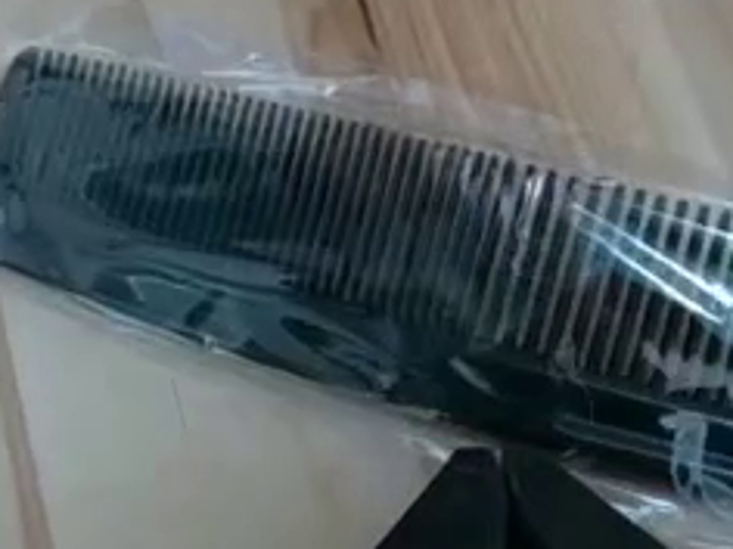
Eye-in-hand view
[INFO] the point at (135, 79) camera depth: 0.121m
[INFO] the point at (88, 175) camera range: 0.120m
[INFO] the point at (163, 29) distance from lens: 0.121m
[INFO] depth at the point at (271, 383): 0.113m
